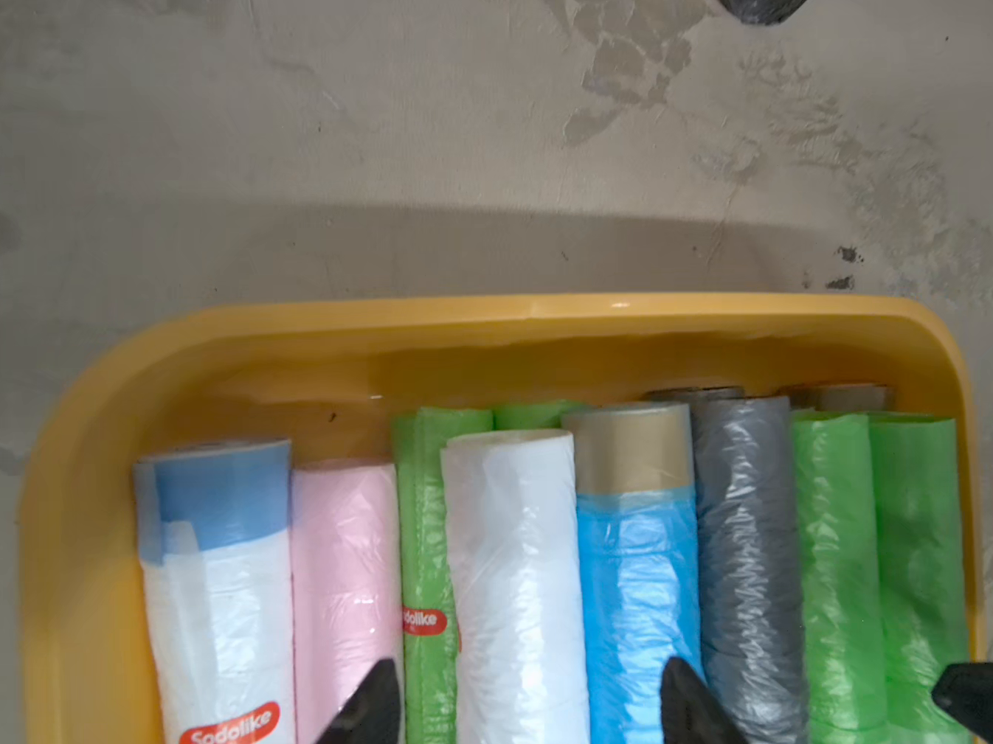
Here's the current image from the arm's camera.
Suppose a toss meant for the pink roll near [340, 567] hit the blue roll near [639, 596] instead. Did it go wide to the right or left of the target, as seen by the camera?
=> right
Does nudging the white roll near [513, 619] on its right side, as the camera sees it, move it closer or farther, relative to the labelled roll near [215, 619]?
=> closer
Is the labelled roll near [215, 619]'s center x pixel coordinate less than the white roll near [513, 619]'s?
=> yes
